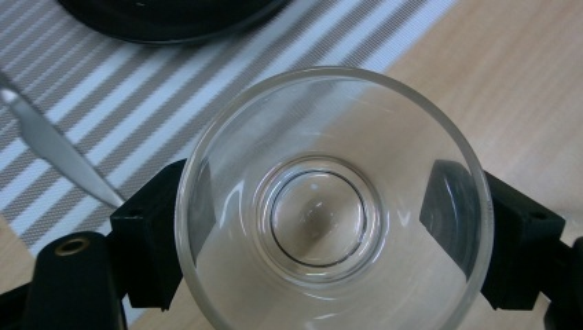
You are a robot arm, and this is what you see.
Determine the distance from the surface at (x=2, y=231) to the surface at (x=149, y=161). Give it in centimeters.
10.7 centimeters
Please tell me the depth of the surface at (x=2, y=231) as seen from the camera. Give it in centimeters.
19.6 centimeters
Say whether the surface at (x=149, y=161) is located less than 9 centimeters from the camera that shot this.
no
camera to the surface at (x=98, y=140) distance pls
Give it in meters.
0.203 meters
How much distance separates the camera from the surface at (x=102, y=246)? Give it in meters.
0.064 meters
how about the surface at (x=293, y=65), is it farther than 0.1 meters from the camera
yes
